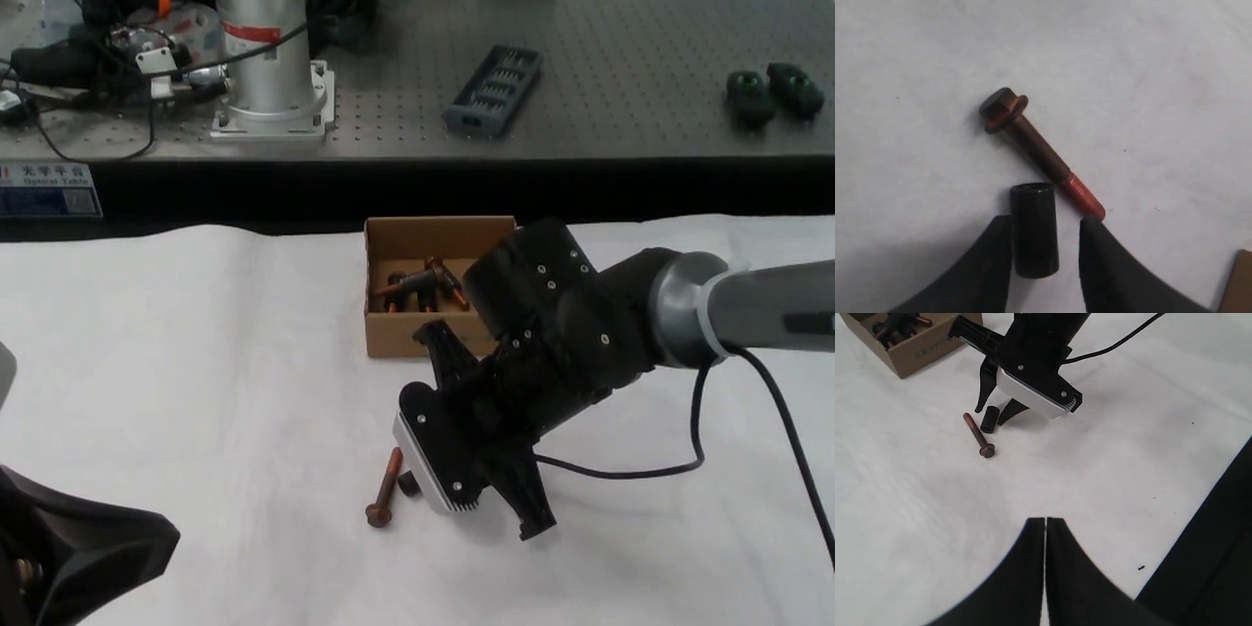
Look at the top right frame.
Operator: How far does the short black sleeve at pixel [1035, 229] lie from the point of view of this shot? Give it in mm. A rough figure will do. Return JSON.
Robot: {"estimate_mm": 125}
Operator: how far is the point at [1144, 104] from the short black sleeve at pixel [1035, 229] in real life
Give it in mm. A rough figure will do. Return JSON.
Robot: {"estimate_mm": 87}
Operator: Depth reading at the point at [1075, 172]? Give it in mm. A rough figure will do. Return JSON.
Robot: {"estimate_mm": 149}
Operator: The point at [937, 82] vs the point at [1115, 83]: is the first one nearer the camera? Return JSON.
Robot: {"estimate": true}
